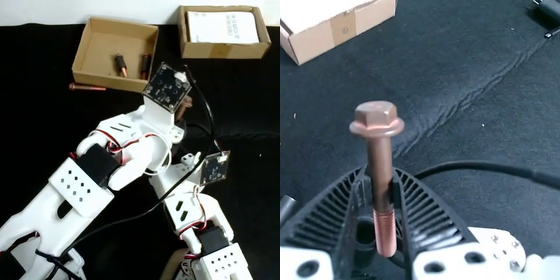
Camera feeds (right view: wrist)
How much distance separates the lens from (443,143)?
320mm

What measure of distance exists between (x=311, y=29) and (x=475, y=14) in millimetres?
258

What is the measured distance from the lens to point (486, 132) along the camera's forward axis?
0.338m

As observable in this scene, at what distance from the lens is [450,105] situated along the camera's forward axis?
1.136 ft

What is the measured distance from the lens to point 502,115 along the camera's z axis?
0.353 m

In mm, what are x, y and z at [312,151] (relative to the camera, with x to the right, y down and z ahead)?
(-121, 13, 289)

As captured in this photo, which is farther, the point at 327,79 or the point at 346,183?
the point at 327,79

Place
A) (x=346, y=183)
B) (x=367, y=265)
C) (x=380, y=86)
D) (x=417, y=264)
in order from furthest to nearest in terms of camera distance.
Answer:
(x=380, y=86) > (x=367, y=265) > (x=346, y=183) > (x=417, y=264)

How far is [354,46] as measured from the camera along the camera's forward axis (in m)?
0.362

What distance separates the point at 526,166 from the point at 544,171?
0.021m

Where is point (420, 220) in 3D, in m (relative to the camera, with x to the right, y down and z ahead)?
(0.000, 0.027, 0.091)

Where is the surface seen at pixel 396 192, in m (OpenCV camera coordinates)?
(-0.010, 0.022, 0.113)

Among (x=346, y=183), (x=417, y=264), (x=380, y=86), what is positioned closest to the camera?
(x=417, y=264)

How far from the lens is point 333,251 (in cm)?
7.9

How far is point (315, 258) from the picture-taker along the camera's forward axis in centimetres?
7.0

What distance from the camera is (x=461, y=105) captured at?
1.147 ft

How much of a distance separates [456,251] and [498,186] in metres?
0.240

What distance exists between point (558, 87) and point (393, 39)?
24.3 centimetres

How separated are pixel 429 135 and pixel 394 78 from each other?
93 millimetres

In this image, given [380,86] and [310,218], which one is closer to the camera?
[310,218]

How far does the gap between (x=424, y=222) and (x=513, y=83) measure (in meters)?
0.335

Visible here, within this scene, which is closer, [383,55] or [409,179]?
[409,179]

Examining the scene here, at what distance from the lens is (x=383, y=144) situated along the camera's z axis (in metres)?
0.107
